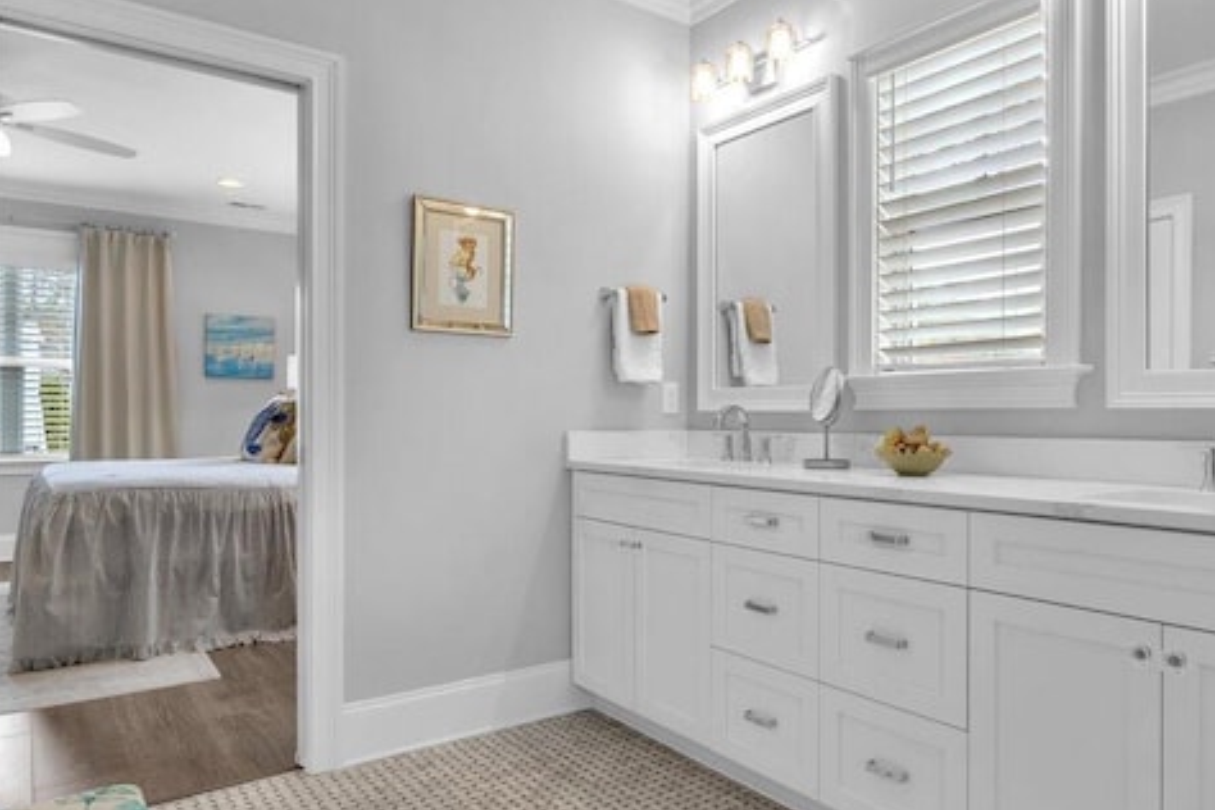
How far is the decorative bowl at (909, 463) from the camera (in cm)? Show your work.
Edges: (877, 456), (950, 452)
Physical size ≈ 19.1 cm
Size in pixels = √((950 − 877)² + (456 − 452)²) = 73 px
Focal length ≈ 910 px
Distance = focal length × physical size / size in pixels = 910 × 19.1 / 73 = 238.1 cm
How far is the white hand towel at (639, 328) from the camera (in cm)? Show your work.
Edges: (636, 285), (635, 384)
Physical size ≈ 36.6 cm
Size in pixels = √((636 − 635)² + (384 − 285)²) = 99 px
Distance = focal length × physical size / size in pixels = 910 × 36.6 / 99 = 336.4 cm
